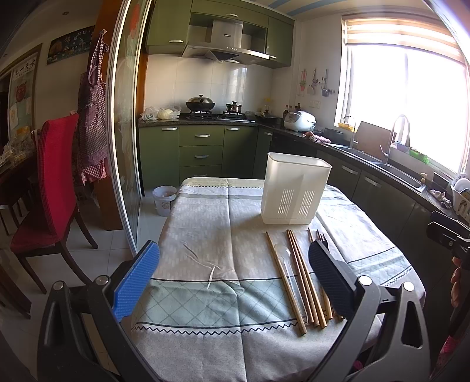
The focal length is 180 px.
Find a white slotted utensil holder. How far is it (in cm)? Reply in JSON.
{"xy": [295, 192], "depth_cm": 38.1}
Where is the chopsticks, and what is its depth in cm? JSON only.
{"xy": [312, 293], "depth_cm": 24.9}
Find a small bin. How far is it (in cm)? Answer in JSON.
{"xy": [164, 200], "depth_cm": 148.5}
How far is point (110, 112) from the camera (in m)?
0.623
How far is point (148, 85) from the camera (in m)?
1.708
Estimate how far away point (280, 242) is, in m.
0.367
